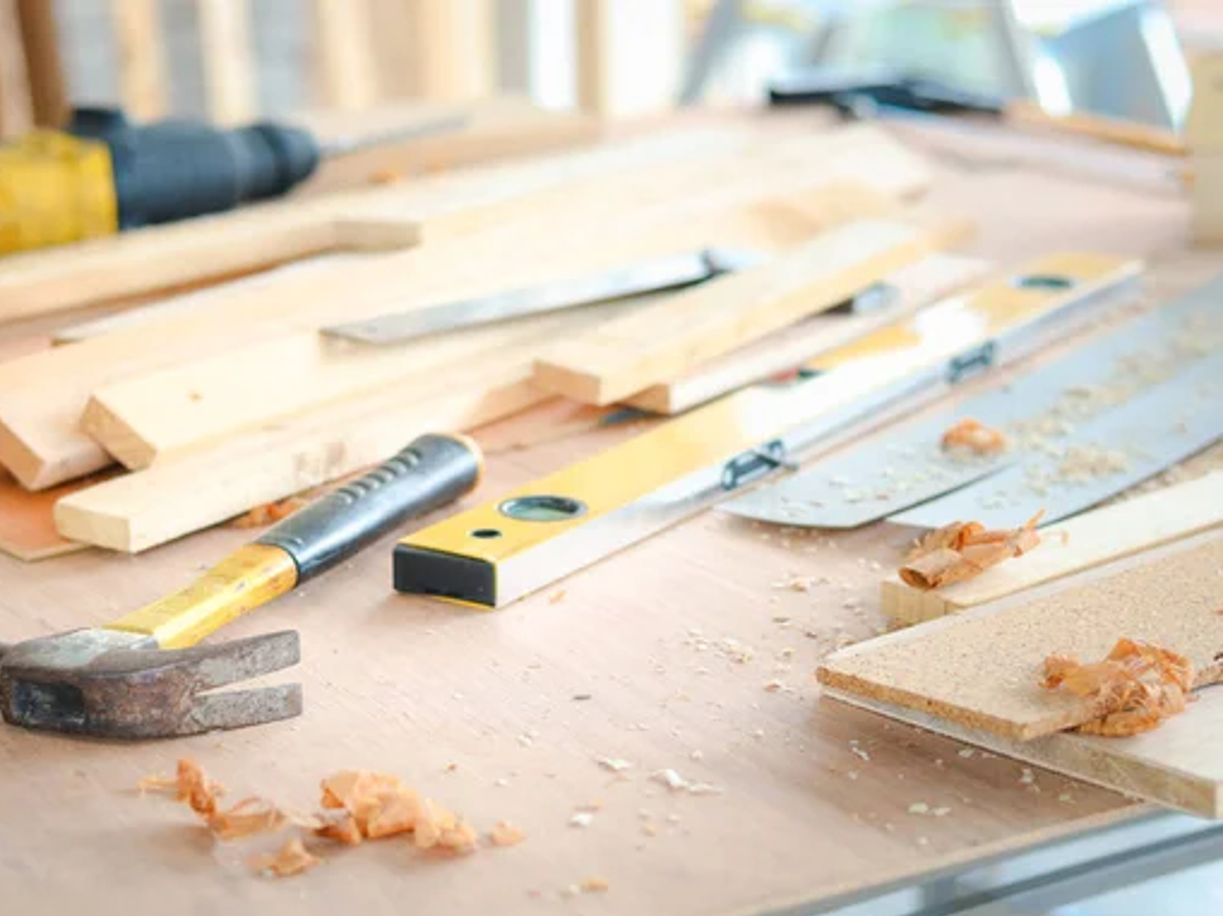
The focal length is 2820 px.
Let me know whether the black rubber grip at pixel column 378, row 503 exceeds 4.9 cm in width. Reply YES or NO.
NO
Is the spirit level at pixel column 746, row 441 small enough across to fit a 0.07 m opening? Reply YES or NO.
YES
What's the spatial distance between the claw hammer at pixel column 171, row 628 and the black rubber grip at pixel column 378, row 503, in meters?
About 0.155 m
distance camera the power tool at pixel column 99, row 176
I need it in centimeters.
About 182.6 cm
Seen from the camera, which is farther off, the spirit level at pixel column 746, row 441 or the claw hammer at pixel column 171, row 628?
The spirit level
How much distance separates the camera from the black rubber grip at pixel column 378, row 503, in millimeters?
About 1336 mm
